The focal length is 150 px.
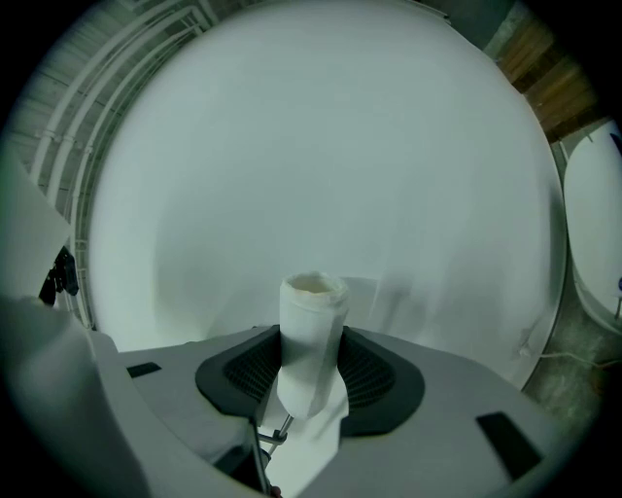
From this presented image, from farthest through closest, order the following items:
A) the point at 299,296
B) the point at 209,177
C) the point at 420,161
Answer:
the point at 209,177
the point at 420,161
the point at 299,296

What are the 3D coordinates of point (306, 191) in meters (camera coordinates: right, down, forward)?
(-0.005, -0.070, 0.167)

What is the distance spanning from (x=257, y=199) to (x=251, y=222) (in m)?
0.029

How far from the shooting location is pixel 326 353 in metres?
0.083

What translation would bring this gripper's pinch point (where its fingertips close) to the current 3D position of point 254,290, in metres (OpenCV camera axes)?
(-0.067, 0.000, 0.075)

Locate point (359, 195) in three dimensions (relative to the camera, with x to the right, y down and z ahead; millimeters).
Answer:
(57, -64, 163)

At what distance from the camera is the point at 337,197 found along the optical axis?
6.49 inches

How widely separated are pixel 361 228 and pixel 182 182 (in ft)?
0.935

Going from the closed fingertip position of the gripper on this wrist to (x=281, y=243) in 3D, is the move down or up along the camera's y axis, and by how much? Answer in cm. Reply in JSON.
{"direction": "up", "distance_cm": 6.1}

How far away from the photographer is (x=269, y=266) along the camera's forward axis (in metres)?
0.178

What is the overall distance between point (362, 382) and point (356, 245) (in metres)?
0.133

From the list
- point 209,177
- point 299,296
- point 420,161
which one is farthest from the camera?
point 209,177

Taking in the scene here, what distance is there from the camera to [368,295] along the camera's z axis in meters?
0.169

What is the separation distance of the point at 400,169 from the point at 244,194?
0.203 metres

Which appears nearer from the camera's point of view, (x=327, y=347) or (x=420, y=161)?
(x=327, y=347)

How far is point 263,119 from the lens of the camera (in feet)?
0.543

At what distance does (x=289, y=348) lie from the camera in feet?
0.288

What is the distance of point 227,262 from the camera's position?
183 millimetres

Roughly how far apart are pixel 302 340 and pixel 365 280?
115mm

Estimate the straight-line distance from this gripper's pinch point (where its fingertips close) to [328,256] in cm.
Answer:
8.4

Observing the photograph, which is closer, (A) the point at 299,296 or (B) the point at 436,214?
(A) the point at 299,296

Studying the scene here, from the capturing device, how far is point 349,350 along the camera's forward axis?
80mm

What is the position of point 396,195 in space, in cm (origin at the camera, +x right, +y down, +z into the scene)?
(10.4, -6.7, 15.9)

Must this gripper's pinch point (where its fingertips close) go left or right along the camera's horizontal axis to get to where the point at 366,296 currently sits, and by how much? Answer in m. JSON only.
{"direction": "right", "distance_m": 0.076}

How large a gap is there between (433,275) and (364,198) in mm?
136

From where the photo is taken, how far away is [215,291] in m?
0.187

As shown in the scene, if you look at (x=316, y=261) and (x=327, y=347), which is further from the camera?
(x=316, y=261)
